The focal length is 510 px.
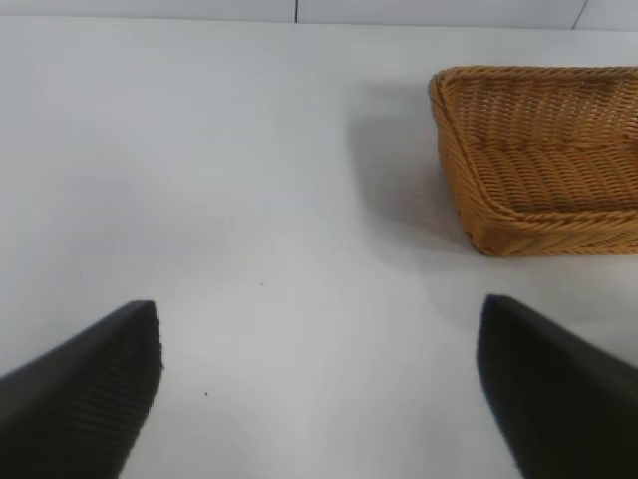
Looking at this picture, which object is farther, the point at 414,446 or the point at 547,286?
the point at 547,286

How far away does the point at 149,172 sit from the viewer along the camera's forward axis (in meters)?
0.46

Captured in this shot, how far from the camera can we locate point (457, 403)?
0.34 meters

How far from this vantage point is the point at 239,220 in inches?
16.92

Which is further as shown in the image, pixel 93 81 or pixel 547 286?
pixel 93 81

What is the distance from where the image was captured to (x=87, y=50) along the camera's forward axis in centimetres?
57.4

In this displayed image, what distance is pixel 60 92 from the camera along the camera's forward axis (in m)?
0.52

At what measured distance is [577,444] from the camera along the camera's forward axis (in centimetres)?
8.3

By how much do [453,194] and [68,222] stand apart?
31.6 cm

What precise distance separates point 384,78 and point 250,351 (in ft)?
1.21

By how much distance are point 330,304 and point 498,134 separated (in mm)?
270

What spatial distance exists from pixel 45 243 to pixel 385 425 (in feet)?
0.94

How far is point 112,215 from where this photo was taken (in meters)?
0.42

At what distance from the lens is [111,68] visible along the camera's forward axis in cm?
55.6

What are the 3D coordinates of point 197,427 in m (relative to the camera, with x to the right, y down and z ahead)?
(-0.077, 0.122, 0.315)

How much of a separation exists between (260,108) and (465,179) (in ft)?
0.77

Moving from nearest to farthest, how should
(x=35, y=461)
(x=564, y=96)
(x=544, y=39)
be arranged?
(x=35, y=461), (x=564, y=96), (x=544, y=39)

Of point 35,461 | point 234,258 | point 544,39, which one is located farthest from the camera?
point 544,39

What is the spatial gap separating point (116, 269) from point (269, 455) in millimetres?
179

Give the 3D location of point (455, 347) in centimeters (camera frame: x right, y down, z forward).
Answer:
(9.2, 8.6, 36.7)

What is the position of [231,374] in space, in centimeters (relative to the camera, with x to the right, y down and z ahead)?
(-6.1, 9.7, 33.9)

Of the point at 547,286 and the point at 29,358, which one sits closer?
the point at 29,358

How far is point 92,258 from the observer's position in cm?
39.1
